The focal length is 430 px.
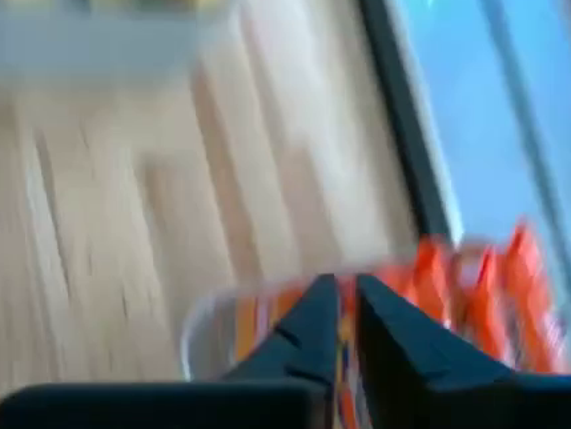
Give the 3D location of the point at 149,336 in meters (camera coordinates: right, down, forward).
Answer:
(-0.076, 0.069, 0.247)

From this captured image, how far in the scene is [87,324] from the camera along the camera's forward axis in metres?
0.237

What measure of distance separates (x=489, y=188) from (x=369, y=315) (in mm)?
1604

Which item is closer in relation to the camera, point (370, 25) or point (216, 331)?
point (216, 331)

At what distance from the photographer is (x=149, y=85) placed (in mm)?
267

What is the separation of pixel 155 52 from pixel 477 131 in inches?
59.04

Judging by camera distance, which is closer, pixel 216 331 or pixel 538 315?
pixel 538 315

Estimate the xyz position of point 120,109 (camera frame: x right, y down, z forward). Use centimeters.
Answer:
(-9.6, -6.1, 25.9)

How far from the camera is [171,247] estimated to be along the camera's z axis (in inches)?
10.18

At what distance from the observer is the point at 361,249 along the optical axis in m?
0.304

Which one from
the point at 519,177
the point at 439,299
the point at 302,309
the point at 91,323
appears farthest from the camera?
the point at 519,177

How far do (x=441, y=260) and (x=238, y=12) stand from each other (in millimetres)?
215

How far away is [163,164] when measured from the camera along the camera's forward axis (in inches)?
10.39

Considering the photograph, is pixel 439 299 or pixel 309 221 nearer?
pixel 439 299

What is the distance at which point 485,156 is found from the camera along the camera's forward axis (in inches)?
60.17

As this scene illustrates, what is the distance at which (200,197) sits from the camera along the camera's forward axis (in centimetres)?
26.9

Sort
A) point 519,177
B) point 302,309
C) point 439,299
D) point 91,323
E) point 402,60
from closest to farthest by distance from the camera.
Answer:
point 302,309
point 439,299
point 91,323
point 402,60
point 519,177

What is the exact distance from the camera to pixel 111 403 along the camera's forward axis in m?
0.036

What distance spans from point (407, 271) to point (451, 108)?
1.477 meters

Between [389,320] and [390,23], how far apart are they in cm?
30.2

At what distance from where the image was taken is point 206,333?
0.259 metres

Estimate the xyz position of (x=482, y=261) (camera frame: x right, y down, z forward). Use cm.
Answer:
(9.1, 2.2, 19.4)

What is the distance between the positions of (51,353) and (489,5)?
1.901 m
